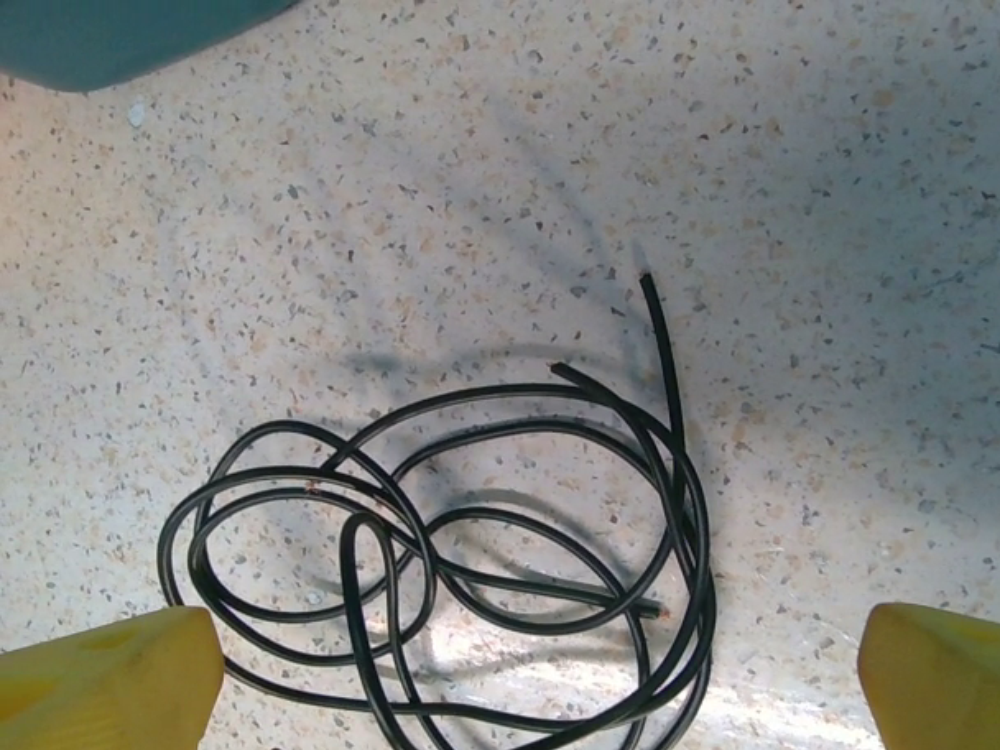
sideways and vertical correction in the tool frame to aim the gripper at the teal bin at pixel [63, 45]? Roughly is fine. left: 5 in; up: 3 in
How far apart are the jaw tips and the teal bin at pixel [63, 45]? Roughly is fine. 8 in
